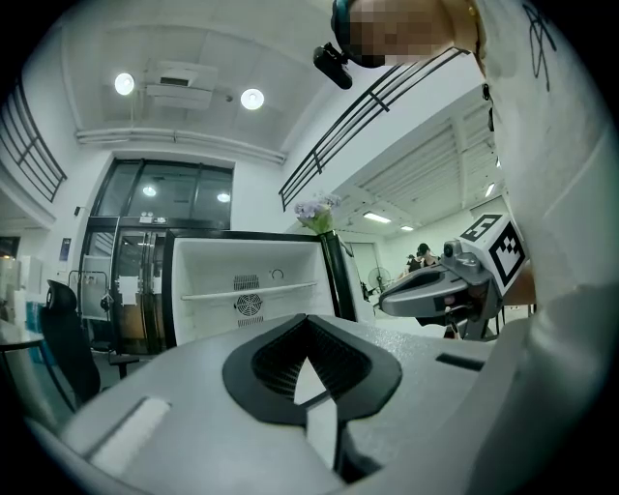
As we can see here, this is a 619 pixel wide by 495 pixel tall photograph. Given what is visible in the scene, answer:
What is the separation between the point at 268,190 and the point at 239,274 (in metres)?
3.688

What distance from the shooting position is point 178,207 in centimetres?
258.0

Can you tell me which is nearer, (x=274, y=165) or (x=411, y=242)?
(x=274, y=165)

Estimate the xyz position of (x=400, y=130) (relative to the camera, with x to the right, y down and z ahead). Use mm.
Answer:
(1125, -1430, 1345)

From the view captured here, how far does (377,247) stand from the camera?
5.654 meters

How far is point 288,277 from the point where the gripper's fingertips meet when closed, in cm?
48.3

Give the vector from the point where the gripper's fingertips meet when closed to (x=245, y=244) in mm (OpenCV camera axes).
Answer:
(-162, -56, 220)

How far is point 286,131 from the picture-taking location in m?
3.468

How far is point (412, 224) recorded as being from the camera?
481.5 centimetres

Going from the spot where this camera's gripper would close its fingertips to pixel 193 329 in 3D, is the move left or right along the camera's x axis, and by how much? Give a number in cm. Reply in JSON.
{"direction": "left", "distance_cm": 31.6}

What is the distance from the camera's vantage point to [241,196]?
3227 millimetres

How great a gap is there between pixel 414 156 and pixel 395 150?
72.9cm

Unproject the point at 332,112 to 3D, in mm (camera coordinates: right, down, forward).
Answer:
(467, -2784, 2406)

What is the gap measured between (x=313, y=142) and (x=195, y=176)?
10.064ft

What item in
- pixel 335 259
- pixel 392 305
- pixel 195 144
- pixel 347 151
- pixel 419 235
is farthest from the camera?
pixel 419 235

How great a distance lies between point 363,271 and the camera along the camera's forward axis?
5039 mm

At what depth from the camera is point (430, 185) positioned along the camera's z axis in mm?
2651

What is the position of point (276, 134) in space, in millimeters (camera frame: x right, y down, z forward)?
(-970, -3189, 3552)

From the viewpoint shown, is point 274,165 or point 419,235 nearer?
point 274,165

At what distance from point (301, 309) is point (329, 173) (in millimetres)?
2471

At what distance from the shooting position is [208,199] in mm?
3046

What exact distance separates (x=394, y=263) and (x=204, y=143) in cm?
767.5

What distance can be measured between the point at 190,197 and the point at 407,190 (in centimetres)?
508.1

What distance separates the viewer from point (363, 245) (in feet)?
18.073

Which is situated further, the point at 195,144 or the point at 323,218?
the point at 195,144

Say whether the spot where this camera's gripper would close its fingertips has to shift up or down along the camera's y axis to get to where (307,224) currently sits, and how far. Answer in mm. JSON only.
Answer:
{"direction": "up", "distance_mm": 119}

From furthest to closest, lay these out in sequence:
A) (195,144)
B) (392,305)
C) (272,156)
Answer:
(272,156) → (195,144) → (392,305)
